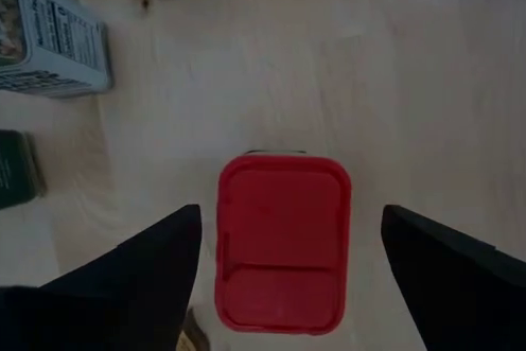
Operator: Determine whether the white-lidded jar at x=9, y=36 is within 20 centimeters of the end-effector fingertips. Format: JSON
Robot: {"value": true}
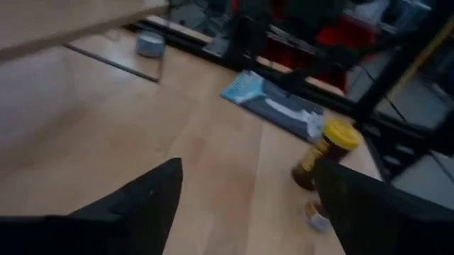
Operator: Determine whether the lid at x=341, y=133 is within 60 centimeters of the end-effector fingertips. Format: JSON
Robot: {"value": true}
